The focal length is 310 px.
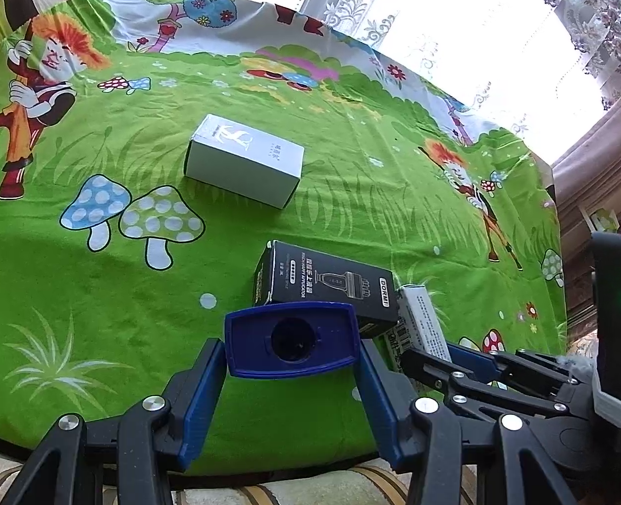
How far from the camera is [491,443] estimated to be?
0.06 meters

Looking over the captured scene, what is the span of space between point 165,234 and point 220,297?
5.7cm

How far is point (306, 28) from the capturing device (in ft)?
1.49

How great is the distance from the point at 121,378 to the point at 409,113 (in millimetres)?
585

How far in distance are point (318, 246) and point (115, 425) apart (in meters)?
0.19

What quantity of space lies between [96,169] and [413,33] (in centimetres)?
67.4

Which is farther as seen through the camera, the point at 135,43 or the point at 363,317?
the point at 135,43

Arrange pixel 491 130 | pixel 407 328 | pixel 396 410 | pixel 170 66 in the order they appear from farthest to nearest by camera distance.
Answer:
pixel 491 130
pixel 170 66
pixel 407 328
pixel 396 410

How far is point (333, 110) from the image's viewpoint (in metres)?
0.38

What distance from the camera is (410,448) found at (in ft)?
0.20

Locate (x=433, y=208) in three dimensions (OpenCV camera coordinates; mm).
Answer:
(149, -54, 347)

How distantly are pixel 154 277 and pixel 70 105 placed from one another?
0.715 feet

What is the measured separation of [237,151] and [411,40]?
59.9cm

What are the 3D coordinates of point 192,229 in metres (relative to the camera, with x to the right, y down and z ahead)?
(-0.079, -0.016, 0.194)

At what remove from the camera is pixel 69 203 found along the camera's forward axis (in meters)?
0.16

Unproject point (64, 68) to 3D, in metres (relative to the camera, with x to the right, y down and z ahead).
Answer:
(-0.264, -0.209, 0.206)

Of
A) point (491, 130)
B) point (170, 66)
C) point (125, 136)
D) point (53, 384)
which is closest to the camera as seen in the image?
point (53, 384)

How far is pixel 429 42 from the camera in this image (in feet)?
1.78

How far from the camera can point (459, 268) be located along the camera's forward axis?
30.6 centimetres

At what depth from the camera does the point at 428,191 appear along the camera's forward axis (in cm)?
36.6

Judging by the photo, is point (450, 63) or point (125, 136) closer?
point (125, 136)

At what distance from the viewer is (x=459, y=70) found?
0.59 meters
